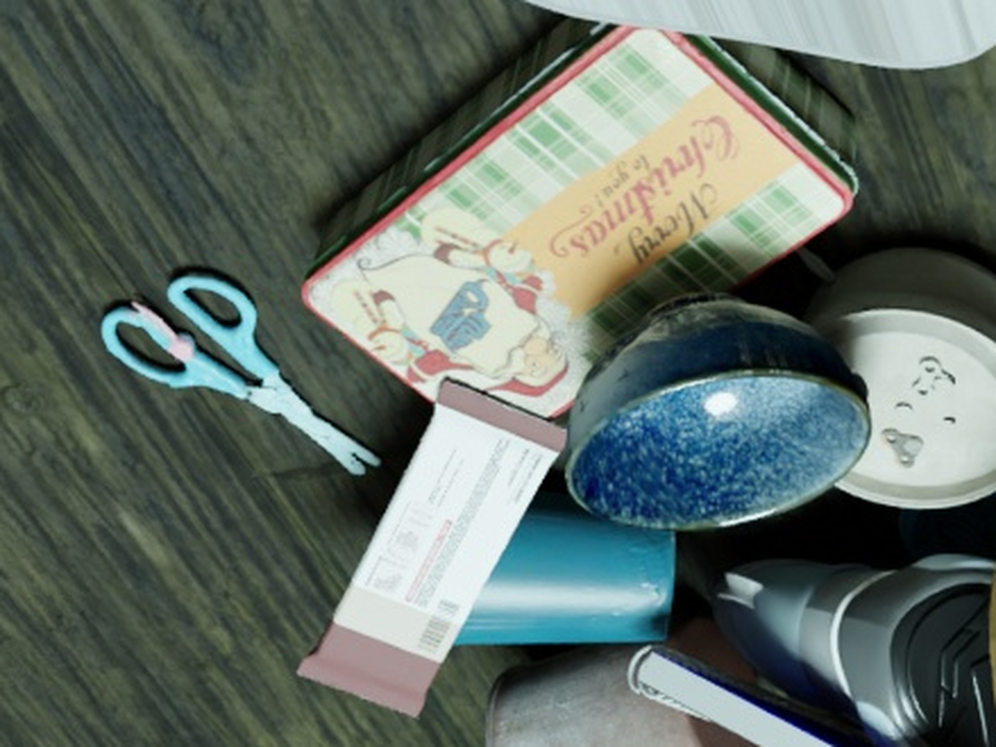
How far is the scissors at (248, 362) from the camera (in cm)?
89.2
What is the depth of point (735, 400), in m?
0.74
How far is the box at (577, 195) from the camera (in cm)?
78.9
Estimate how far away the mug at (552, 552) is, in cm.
91.9
